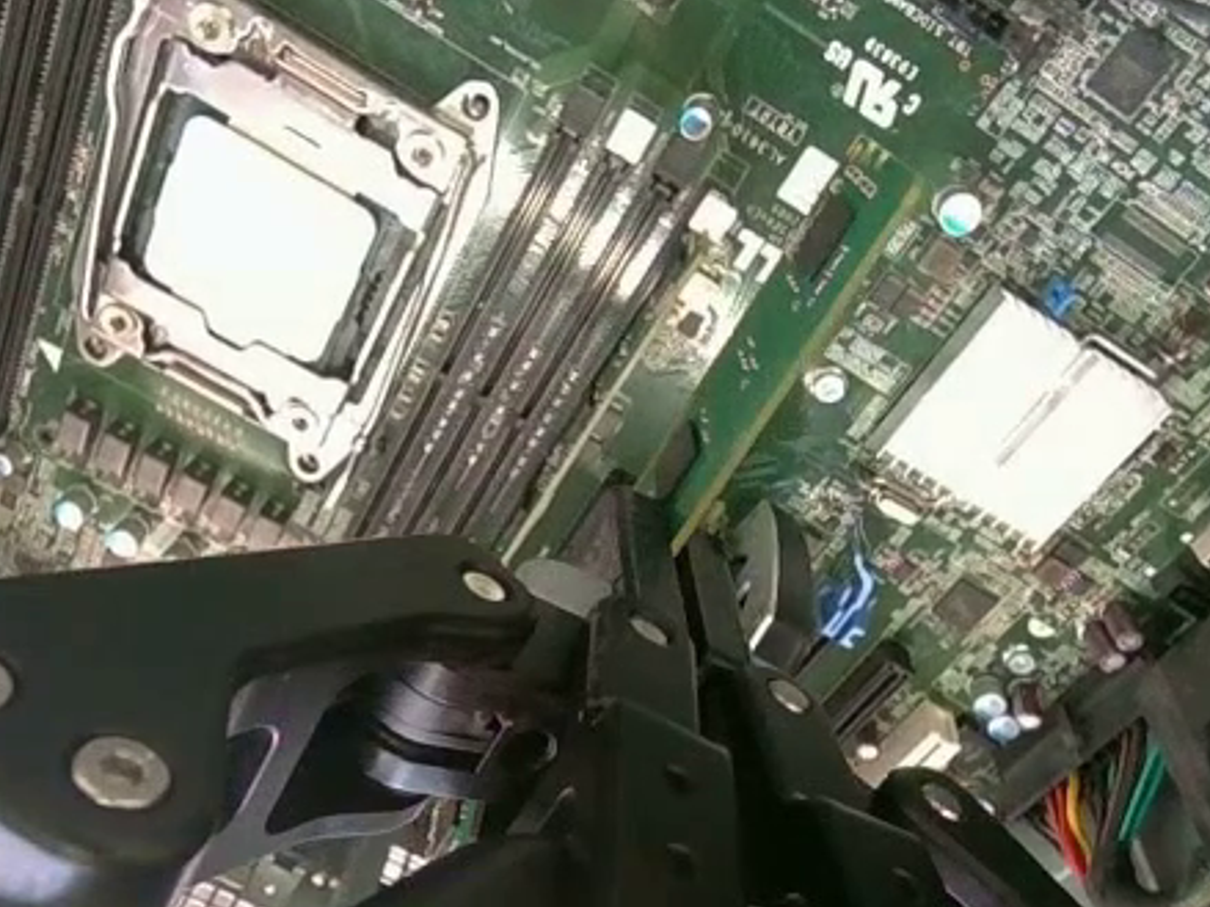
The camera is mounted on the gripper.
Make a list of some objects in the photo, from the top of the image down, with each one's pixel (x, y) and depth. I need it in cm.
- black plastic part: [822, 238], 22.2 cm
- black memory slot: [569, 379], 24.5 cm
- black memory slot: [478, 403], 25.1 cm
- black memory slot: [450, 409], 25.3 cm
- black memory slot: [387, 472], 26.3 cm
- black plastic part: [855, 707], 27.7 cm
- colored wire bundle: [1095, 811], 25.6 cm

